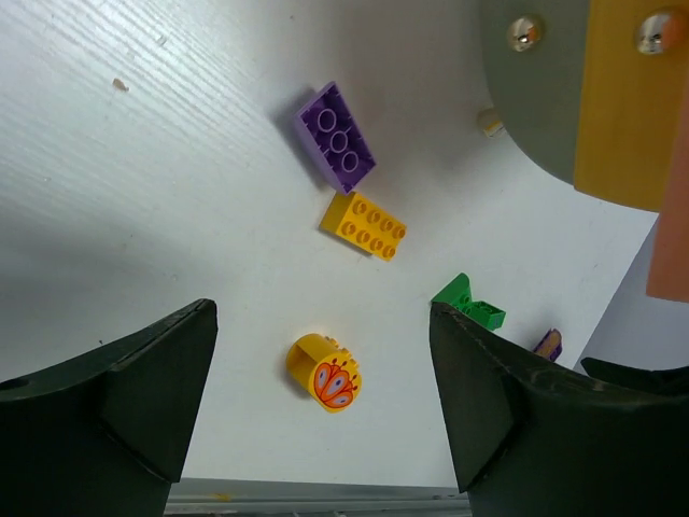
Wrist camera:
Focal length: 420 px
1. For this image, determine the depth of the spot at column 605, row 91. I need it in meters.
I'd estimate 0.250 meters.
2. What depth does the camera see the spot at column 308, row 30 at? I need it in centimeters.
About 24.4 centimeters from the camera.
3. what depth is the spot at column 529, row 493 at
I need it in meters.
0.075 meters.
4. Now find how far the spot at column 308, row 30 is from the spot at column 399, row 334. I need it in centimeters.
Around 26.9 centimeters.
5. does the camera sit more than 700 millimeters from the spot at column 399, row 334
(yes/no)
No.
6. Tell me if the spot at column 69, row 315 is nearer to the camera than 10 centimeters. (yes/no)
No.
